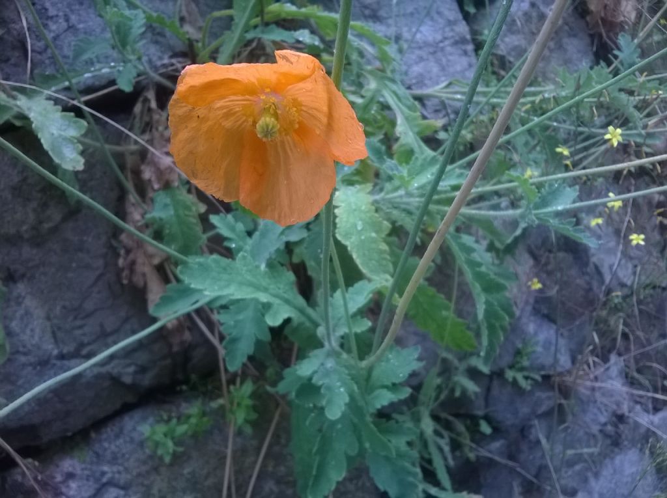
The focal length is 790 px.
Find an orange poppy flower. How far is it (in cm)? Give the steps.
Pixel: (265, 134)
Endpoints: (169, 110), (365, 157)
Size in the image = √((365 − 169)² + (157 − 110)²) = 202 px
Physical size ≈ 5.8 cm
Depth = focal length × physical size / size in the image = 790 × 5.8 / 202 = 22.7 cm
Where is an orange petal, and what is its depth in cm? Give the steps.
Pixel: (241, 78)
Endpoints: (176, 88), (320, 66)
Size in the image = √((320 − 176)² + (88 − 66)²) = 146 px
Physical size ≈ 4.0 cm
Depth = focal length × physical size / size in the image = 790 × 4.0 / 146 = 21.6 cm
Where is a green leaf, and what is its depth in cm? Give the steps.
Pixel: (246, 282)
Endpoints: (182, 265), (316, 321)
Size in the image = √((316 − 182)² + (321 − 265)²) = 145 px
Physical size ≈ 5.1 cm
Depth = focal length × physical size / size in the image = 790 × 5.1 / 145 = 27.8 cm
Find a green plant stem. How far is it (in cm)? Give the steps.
Pixel: (344, 303)
Endpoints: (331, 241), (357, 360)
Size in the image = √((357 − 331)² + (360 − 241)²) = 122 px
Physical size ≈ 4.2 cm
Depth = focal length × physical size / size in the image = 790 × 4.2 / 122 = 27.2 cm
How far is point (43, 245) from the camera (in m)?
0.331
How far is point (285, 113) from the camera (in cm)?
23.1
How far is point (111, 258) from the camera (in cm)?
34.4
